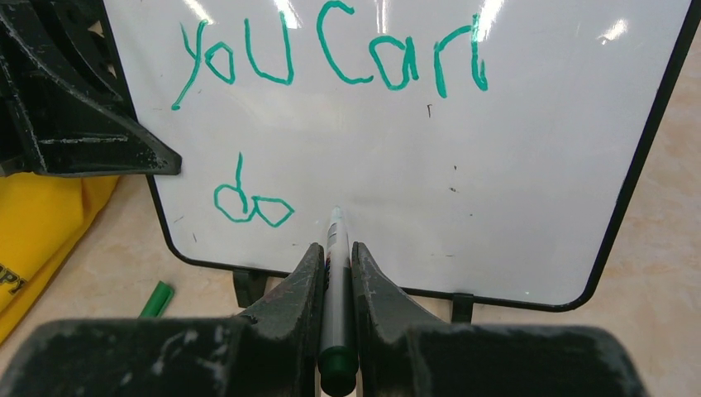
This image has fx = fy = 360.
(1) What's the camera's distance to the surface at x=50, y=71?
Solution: 20.1 cm.
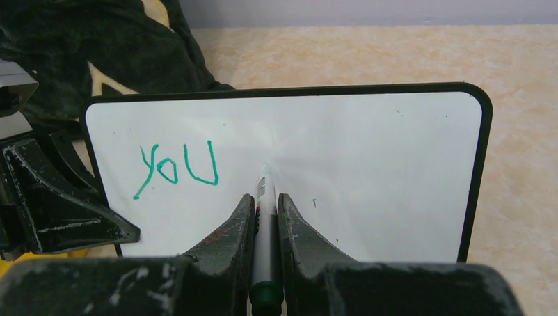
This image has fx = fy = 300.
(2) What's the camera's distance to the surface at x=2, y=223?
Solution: 23.9 cm.
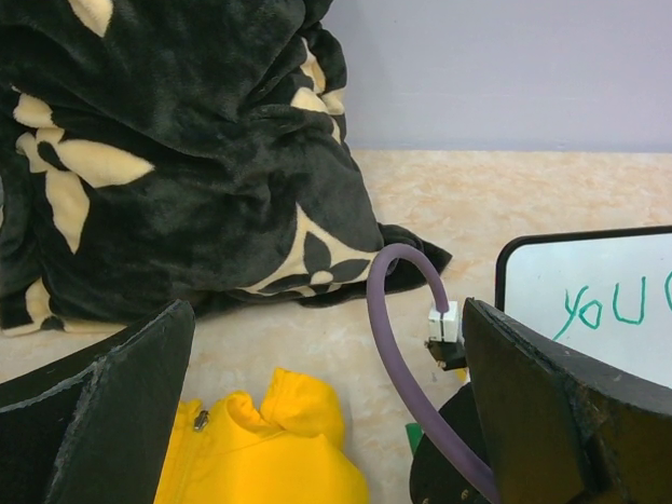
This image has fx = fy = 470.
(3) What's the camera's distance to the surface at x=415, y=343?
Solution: 48.6 cm.
